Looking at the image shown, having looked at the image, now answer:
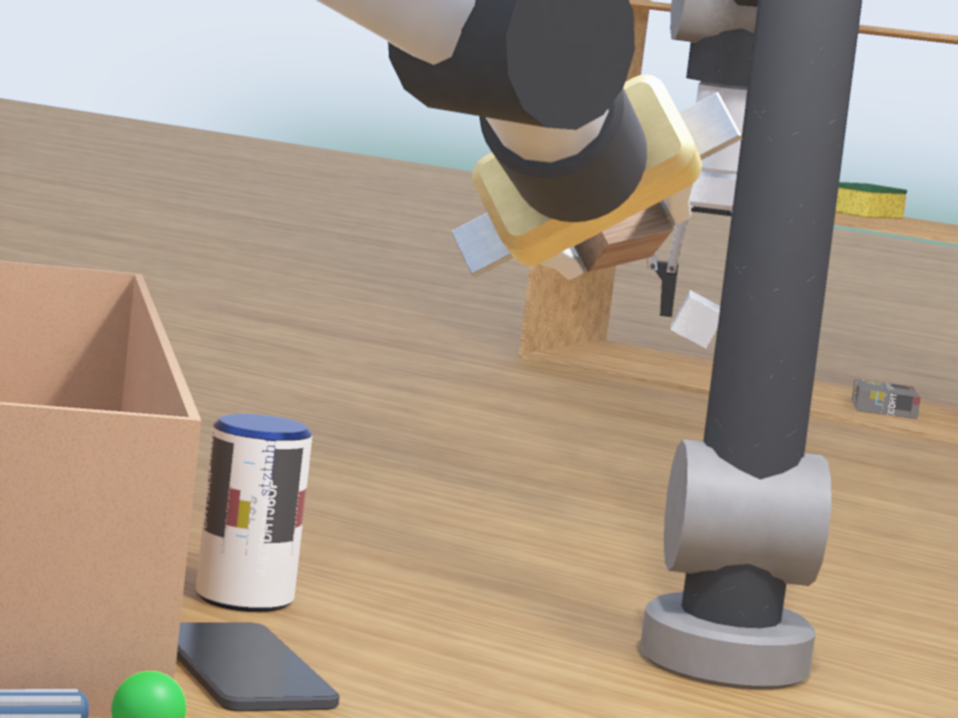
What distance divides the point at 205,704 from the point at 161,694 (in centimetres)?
9.9

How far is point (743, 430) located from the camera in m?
1.41

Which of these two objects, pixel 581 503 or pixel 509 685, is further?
pixel 581 503

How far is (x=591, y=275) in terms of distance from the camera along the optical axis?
2.88 meters

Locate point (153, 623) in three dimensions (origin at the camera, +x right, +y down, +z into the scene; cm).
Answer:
(-17.9, 14.5, 120.3)

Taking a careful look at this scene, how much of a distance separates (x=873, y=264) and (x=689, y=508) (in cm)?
343.5

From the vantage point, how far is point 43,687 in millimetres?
1197

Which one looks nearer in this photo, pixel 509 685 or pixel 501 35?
pixel 501 35

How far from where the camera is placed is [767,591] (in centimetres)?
142.8

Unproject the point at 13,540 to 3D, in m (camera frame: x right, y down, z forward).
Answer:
(-0.250, 0.098, 1.180)

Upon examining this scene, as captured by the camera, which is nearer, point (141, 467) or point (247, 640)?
point (141, 467)

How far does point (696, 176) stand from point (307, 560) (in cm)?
75.1

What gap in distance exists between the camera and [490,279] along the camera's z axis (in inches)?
140.24

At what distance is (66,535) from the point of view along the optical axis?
118.5 cm

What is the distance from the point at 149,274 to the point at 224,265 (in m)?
0.23

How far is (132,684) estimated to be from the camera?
115.6 centimetres

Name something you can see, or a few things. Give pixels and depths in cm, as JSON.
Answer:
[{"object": "block", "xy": [697, 319], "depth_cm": 172.8}]

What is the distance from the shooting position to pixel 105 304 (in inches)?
69.31
